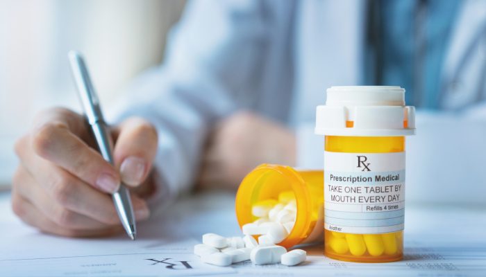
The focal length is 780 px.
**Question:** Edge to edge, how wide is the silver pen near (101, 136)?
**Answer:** 0.3 in

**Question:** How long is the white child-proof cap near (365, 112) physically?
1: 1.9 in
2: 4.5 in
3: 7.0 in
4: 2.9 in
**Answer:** 1

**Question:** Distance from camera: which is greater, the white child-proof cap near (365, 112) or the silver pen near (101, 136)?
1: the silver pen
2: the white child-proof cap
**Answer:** 1

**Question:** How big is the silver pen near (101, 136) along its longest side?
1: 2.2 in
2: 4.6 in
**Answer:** 2

